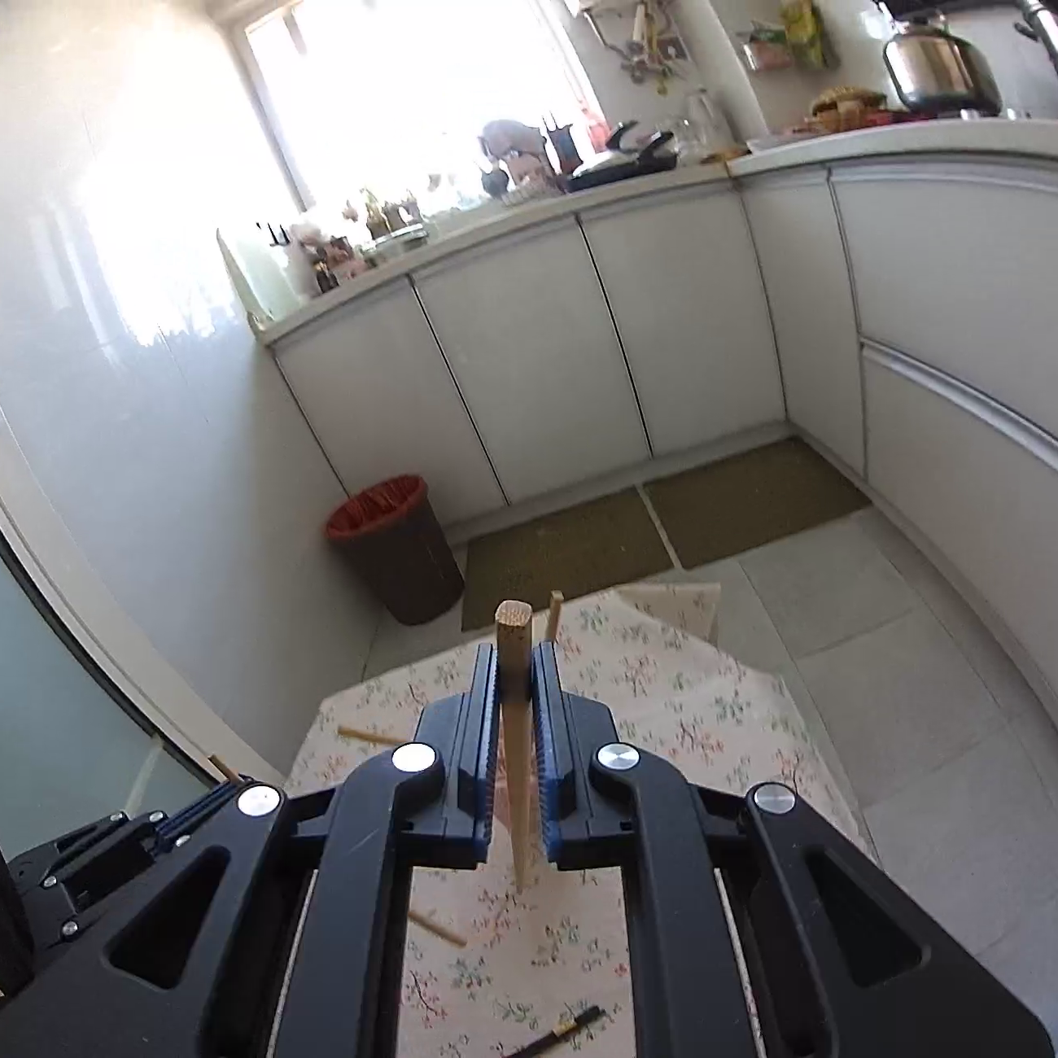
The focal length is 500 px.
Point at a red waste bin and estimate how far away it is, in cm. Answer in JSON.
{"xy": [386, 531], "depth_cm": 104.5}
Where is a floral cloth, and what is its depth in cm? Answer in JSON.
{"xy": [545, 953], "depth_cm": 31.4}
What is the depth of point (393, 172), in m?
1.36
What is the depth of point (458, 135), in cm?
129.9
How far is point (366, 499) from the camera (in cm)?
122.6
